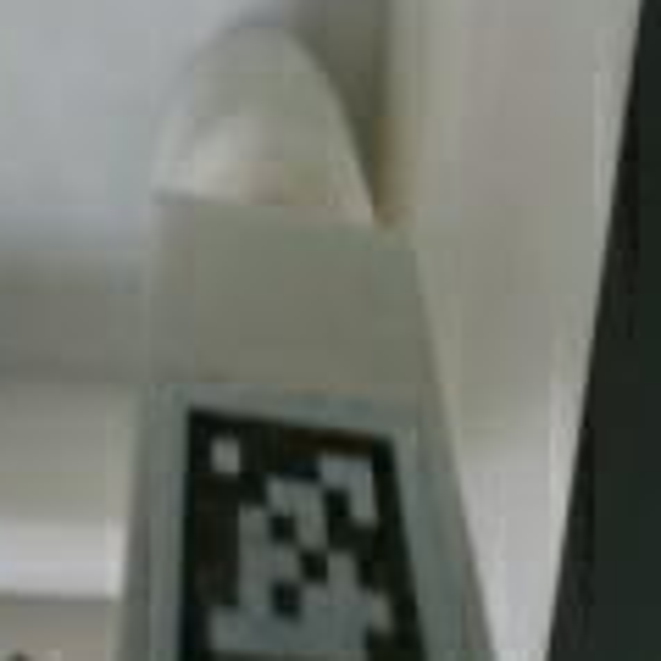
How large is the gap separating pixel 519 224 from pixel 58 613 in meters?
0.07

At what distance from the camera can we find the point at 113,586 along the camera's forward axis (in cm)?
12.8

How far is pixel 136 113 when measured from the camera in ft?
0.45

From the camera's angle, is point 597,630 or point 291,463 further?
point 597,630

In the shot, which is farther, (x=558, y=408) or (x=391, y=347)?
(x=558, y=408)

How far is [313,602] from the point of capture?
75 mm

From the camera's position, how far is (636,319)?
0.520 ft

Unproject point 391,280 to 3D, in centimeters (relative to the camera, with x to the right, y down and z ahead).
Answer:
(0.7, -0.3, 10.2)

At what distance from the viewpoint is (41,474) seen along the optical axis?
0.13 meters

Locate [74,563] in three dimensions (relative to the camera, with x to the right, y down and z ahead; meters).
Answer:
(-0.037, 0.019, 0.126)

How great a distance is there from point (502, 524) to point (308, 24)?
2.07 inches

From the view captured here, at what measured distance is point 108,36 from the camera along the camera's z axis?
0.13 meters

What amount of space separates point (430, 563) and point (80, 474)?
70mm

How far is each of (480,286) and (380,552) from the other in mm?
49

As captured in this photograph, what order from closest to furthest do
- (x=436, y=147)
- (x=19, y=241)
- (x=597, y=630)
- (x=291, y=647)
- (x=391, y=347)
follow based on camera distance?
1. (x=291, y=647)
2. (x=391, y=347)
3. (x=436, y=147)
4. (x=19, y=241)
5. (x=597, y=630)

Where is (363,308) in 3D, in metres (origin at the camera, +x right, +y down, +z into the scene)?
(0.004, -0.001, 0.098)

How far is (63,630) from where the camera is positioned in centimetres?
12.9

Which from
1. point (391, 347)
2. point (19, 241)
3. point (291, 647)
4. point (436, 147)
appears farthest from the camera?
point (19, 241)

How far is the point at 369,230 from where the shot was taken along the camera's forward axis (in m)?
0.11

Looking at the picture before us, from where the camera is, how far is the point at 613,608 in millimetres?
172

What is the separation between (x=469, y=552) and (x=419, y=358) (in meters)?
0.02

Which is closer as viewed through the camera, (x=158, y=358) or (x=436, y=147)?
(x=158, y=358)
